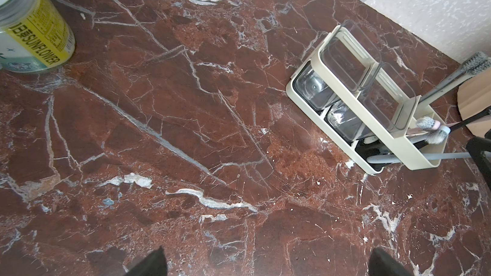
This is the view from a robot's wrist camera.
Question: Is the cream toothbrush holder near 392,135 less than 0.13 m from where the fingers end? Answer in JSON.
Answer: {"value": false}

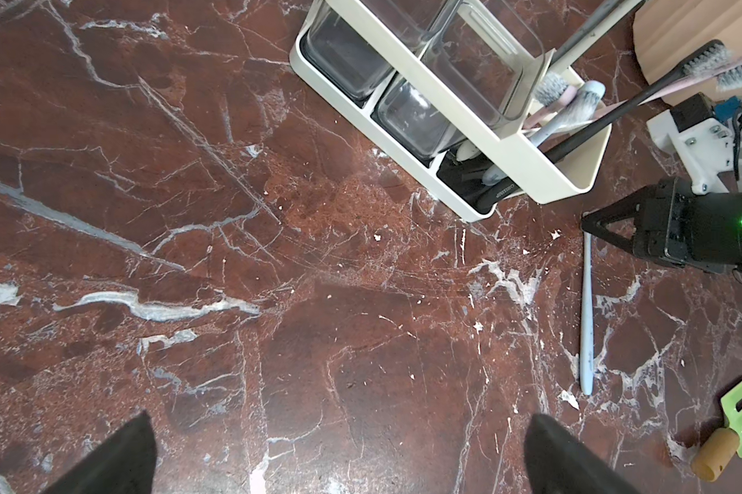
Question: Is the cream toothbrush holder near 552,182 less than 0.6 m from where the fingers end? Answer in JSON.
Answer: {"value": true}

